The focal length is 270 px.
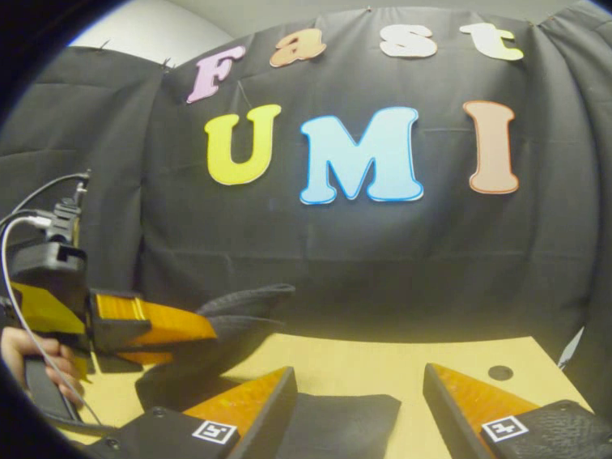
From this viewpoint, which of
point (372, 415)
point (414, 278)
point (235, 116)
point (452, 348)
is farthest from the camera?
point (235, 116)

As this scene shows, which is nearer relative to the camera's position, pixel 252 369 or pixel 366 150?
pixel 252 369

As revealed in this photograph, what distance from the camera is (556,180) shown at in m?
0.460

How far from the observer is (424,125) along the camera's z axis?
1.975 feet

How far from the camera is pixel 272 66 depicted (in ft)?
2.811

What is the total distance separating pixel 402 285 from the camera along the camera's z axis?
0.671 metres

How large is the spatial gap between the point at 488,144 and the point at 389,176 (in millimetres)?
298

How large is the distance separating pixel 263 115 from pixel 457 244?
81.4 cm

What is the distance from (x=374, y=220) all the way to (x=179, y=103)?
3.927 ft

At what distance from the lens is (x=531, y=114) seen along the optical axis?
468mm

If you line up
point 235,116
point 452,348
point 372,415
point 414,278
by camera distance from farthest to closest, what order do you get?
1. point 235,116
2. point 414,278
3. point 452,348
4. point 372,415

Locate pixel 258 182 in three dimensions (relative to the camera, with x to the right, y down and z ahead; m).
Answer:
(-0.166, -0.181, 0.866)

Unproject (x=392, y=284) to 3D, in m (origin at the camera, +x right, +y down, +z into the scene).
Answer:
(0.240, 0.176, 0.683)

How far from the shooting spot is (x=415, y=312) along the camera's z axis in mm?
661

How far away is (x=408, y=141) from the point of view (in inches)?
24.58

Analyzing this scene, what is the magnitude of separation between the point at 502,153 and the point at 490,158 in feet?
0.144

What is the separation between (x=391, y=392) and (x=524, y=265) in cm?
54.2

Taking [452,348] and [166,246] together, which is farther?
[166,246]

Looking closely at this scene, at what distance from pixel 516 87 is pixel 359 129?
0.526 metres

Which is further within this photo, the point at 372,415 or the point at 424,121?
the point at 424,121

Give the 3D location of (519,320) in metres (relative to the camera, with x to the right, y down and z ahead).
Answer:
(0.622, 0.305, 0.530)

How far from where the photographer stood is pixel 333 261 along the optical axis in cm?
74.9

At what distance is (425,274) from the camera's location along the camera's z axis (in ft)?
2.112
